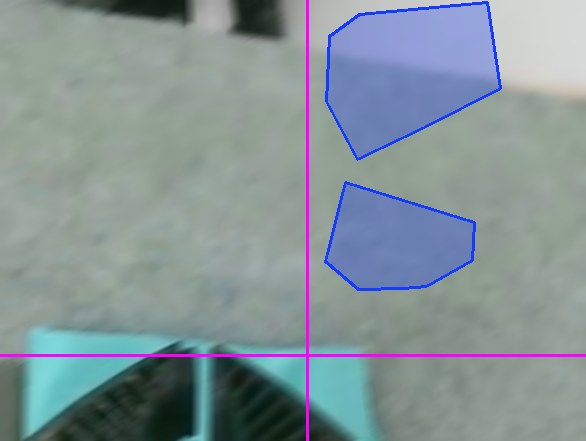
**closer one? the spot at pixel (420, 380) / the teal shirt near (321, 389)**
teal shirt near (321, 389)

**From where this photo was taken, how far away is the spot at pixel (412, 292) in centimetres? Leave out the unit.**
37.6

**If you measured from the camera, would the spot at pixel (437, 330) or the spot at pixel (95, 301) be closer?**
spot at pixel (95, 301)

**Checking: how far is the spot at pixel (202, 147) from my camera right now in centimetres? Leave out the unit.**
36.8

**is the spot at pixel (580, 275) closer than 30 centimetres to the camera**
no

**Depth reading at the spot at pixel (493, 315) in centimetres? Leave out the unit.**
38.7

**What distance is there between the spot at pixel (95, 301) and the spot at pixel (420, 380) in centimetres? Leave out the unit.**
17.6

